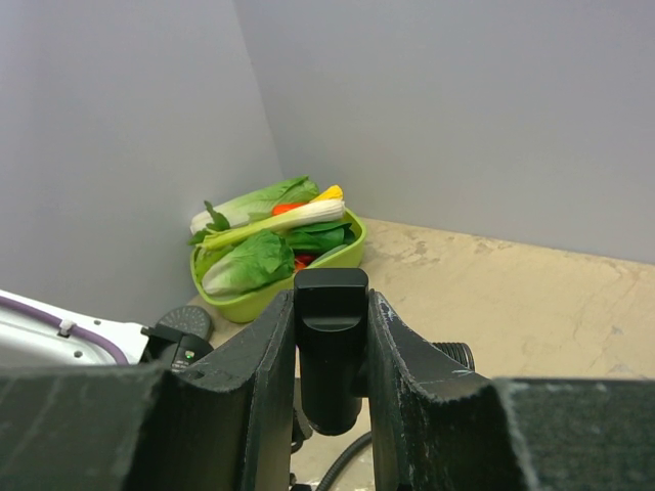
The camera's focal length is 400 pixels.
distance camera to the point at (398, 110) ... 80 centimeters
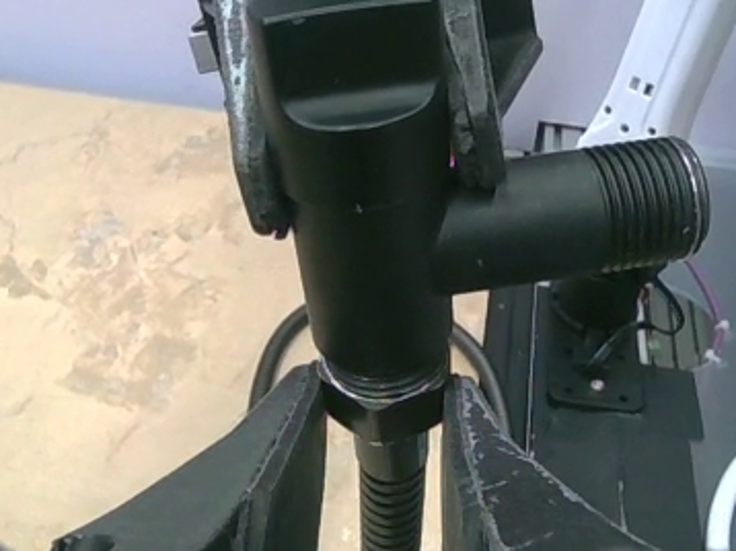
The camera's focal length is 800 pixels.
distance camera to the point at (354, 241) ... 11 centimeters
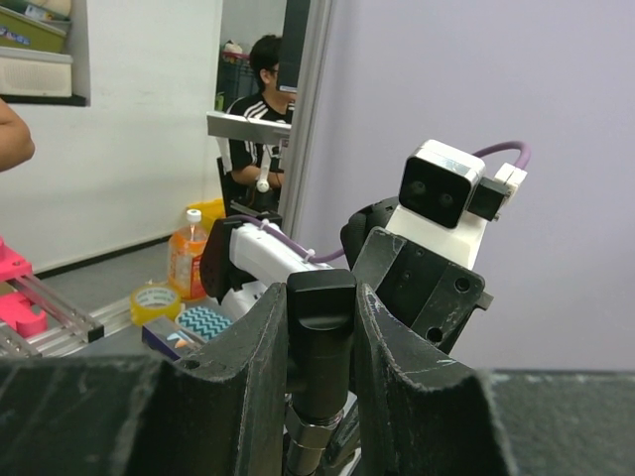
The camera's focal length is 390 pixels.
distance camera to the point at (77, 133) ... 199 centimeters
